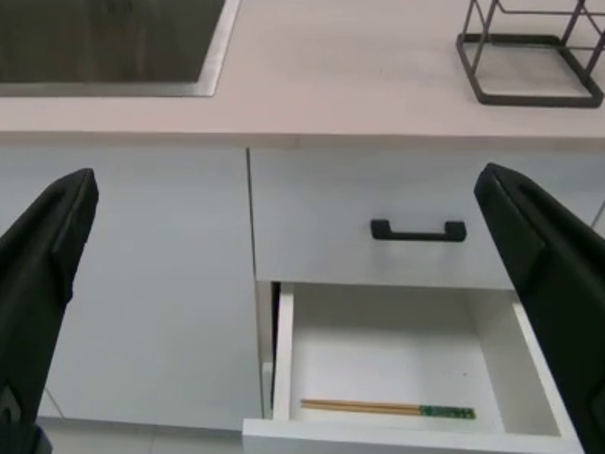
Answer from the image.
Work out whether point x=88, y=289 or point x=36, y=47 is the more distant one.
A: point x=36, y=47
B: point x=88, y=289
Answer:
A: point x=36, y=47
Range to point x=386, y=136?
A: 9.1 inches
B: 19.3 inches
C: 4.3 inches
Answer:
B: 19.3 inches
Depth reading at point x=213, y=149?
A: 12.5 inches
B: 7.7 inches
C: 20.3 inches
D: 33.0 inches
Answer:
C: 20.3 inches
